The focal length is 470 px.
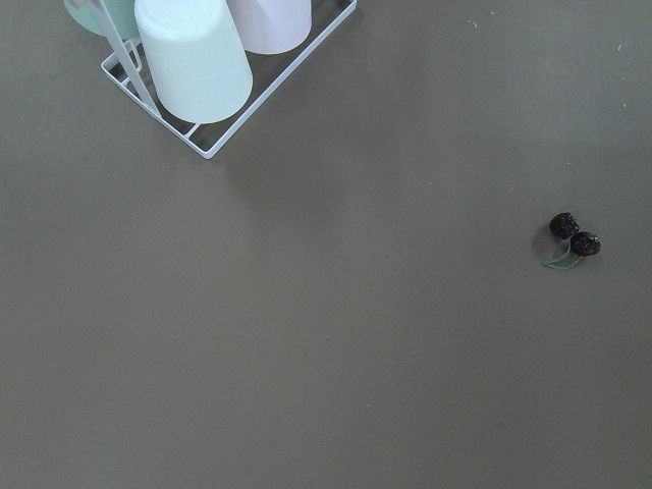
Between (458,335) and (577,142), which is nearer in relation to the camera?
(458,335)

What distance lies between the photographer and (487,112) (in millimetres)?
485

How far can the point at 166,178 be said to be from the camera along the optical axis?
0.44 metres

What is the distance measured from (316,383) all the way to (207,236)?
6.47 inches

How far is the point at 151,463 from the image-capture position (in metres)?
0.39

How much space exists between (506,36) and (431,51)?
87mm

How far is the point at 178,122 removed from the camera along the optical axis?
0.45 m

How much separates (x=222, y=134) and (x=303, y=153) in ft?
0.26

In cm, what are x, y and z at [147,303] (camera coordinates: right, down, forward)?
(-15.8, 4.9, 41.7)

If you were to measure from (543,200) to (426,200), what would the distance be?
120 mm

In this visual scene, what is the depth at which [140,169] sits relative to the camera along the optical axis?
1.438 ft

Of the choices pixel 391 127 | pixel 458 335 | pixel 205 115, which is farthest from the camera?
pixel 391 127

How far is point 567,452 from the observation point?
0.43 meters

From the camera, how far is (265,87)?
0.47 meters

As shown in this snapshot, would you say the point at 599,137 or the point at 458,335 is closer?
the point at 458,335

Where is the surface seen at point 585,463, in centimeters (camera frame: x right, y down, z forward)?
(23.4, 19.5, 42.7)

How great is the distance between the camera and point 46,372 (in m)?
0.40

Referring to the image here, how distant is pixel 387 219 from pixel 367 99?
4.91 inches

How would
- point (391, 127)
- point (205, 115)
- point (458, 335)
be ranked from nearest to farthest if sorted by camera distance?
1. point (205, 115)
2. point (458, 335)
3. point (391, 127)

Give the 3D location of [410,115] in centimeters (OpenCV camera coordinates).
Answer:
(8.4, -13.2, 47.5)

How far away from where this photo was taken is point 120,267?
0.42m

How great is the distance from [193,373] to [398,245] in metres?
0.22

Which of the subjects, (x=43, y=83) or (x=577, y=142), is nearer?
(x=43, y=83)
